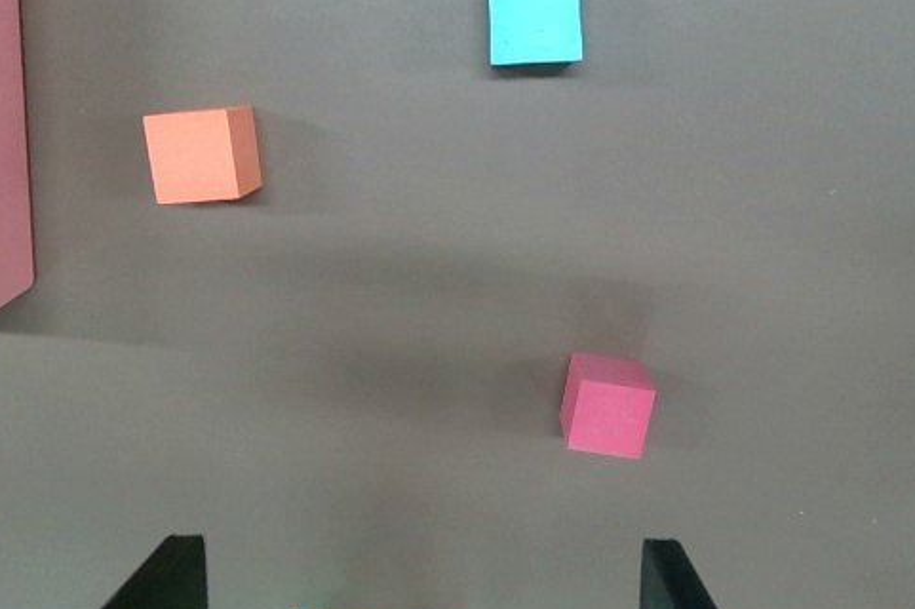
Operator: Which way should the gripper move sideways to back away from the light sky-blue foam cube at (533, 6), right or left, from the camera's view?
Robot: left
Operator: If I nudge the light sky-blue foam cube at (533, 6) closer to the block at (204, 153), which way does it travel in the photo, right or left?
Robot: left
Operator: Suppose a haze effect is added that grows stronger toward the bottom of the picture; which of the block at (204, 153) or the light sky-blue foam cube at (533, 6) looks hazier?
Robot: the block
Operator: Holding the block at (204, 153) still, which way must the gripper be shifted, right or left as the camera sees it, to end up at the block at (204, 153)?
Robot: left
